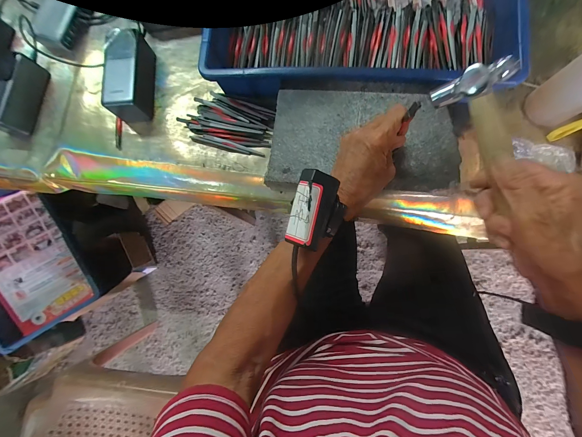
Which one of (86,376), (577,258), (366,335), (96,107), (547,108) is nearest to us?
(577,258)

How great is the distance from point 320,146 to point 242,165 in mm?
133

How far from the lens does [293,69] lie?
1.114ft

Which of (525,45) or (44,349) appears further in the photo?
(44,349)

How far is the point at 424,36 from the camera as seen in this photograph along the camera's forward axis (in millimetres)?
359

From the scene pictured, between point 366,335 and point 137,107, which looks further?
point 137,107

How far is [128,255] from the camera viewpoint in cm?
79.8

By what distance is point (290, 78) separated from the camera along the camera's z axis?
1.138 ft

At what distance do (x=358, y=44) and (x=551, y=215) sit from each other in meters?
0.33

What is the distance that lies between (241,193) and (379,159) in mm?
244

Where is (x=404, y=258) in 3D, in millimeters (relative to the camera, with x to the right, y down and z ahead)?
(183, 65, 413)

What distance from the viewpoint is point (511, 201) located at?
20.4 cm

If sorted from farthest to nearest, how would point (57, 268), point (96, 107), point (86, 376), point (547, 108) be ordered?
1. point (57, 268)
2. point (86, 376)
3. point (96, 107)
4. point (547, 108)

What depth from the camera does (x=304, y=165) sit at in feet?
1.12

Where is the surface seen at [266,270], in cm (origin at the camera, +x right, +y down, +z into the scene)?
(-2.5, 5.4, 26.4)

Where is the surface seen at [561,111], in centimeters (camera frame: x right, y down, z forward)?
(35.6, -14.0, 33.6)

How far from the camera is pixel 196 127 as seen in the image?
39.9 cm

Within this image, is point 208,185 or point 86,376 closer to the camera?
point 208,185

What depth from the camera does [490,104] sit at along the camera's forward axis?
0.22m

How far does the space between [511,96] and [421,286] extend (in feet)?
1.05

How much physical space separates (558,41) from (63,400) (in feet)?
3.46

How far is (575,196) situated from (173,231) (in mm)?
1001

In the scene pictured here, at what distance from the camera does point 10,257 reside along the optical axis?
74.1cm
